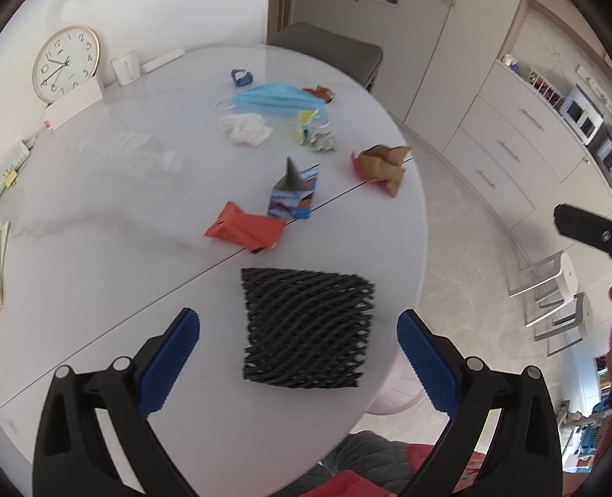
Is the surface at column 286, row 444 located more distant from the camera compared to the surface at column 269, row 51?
no

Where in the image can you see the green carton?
I can't tell, because I don't see any green carton.

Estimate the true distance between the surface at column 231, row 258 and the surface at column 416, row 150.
Estimated: 1.789 meters.

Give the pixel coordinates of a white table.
column 103, row 266

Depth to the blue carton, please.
About 0.253 meters.

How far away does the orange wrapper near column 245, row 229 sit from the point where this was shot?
About 0.258 meters.

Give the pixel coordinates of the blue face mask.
column 276, row 99

